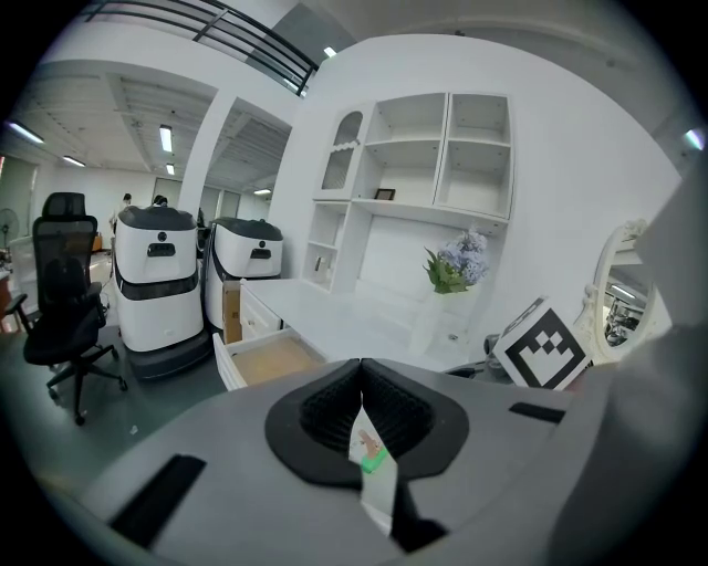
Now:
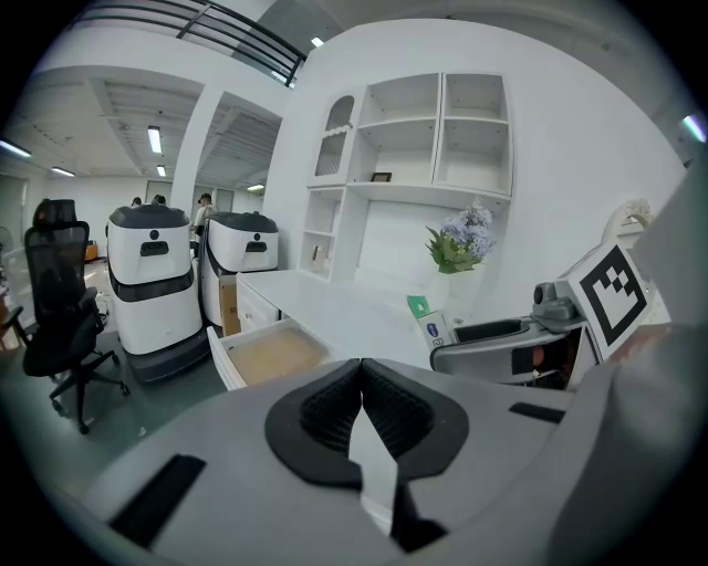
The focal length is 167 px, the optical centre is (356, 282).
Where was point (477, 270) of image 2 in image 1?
[471, 290]
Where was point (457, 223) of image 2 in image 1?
[452, 249]
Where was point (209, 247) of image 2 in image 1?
[215, 251]
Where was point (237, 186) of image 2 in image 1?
[244, 189]
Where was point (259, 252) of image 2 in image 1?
[263, 259]
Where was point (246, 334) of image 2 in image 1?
[249, 341]
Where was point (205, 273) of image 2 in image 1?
[209, 276]
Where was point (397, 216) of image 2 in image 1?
[399, 232]
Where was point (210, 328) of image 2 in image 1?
[216, 335]
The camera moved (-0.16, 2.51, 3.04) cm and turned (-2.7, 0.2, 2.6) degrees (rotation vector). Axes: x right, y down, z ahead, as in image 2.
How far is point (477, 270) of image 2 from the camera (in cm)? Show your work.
Same point in image 1: (471, 290)
Lens distortion: too large to triangulate
Depth by eye ≈ 68.0 cm
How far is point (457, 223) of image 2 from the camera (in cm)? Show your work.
Same point in image 1: (452, 249)
Lens distortion: too large to triangulate
Depth by eye ≈ 34.1 cm
